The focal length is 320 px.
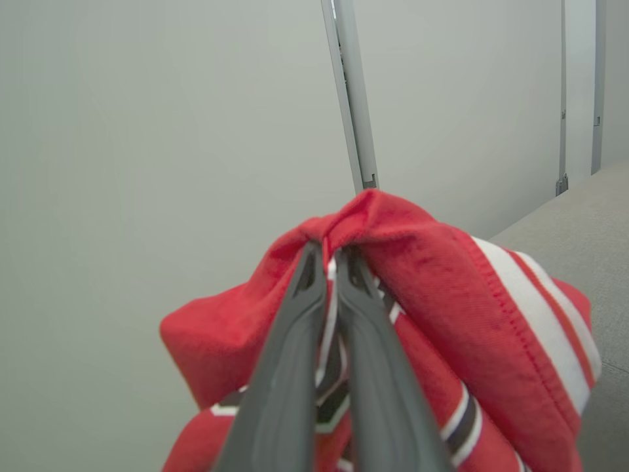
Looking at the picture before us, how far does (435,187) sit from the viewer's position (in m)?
0.89

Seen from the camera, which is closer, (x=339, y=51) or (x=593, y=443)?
(x=593, y=443)

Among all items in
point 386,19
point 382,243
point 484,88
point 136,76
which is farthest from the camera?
point 484,88

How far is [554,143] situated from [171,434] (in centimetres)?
159.3

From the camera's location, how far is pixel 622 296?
0.38 m

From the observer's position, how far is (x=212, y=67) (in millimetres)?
532

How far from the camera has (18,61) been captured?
0.41 meters

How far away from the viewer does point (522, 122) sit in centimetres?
106.1

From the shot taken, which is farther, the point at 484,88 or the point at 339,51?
the point at 484,88

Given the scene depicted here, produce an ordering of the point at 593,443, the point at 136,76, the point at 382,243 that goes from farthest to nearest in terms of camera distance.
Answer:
the point at 136,76
the point at 593,443
the point at 382,243

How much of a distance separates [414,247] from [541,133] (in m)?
1.42

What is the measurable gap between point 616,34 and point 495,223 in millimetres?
726

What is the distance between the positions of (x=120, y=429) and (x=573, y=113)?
65.48 inches

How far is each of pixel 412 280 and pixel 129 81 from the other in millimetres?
543

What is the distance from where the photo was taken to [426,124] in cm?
81.9

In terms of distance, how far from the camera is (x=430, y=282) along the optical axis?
0.299 feet

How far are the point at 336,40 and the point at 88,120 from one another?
0.47m

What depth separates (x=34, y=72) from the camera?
0.42 meters

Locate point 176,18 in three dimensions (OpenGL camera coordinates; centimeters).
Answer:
(-21.2, 33.5, -49.0)

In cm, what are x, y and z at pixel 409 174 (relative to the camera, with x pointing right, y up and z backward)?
(25.1, 16.4, -82.3)

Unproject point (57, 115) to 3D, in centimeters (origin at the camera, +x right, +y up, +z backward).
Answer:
(-34.7, 16.3, -44.3)

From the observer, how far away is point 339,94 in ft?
2.20
